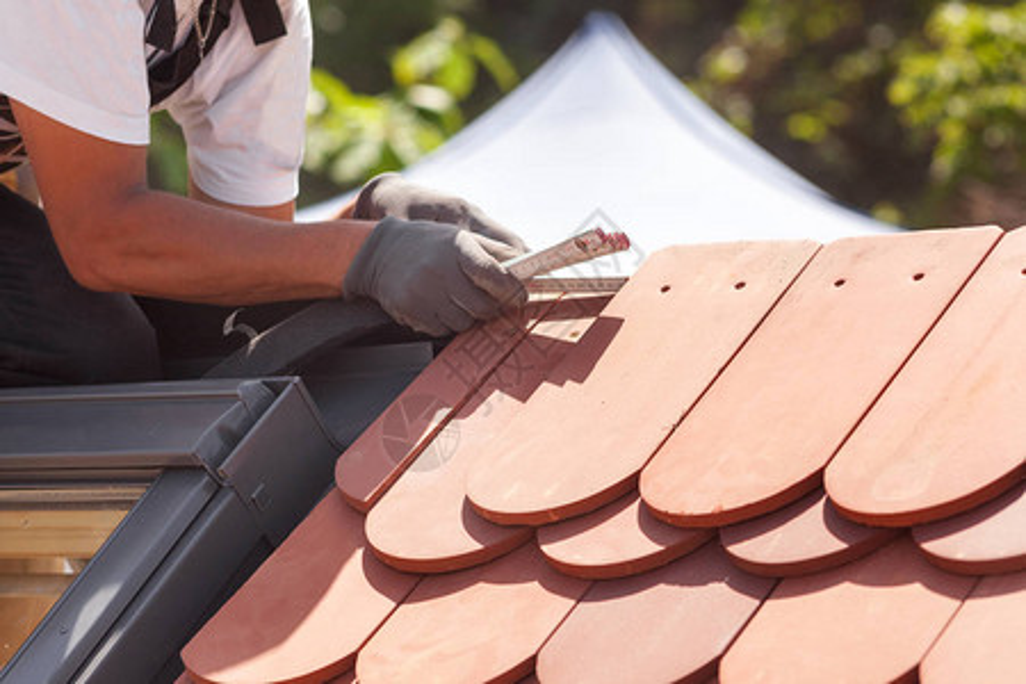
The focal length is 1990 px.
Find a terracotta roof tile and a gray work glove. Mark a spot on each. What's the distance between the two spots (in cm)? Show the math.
Terracotta roof tile: pixel (810, 377), depth ≈ 149.4 cm
Gray work glove: pixel (434, 274), depth ≈ 168.3 cm
Offset across the image ≈ 30.2 cm
Depth offset = 168.3 − 149.4 = 18.9 cm
Straight-line distance = √(offset across the image² + depth offset²) = √(30.2² + 18.9²) = 35.6 cm
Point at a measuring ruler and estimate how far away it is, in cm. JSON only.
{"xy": [568, 258], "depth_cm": 165.9}
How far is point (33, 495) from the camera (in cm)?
161.5
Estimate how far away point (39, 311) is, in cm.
183.4
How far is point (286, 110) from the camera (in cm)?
205.2
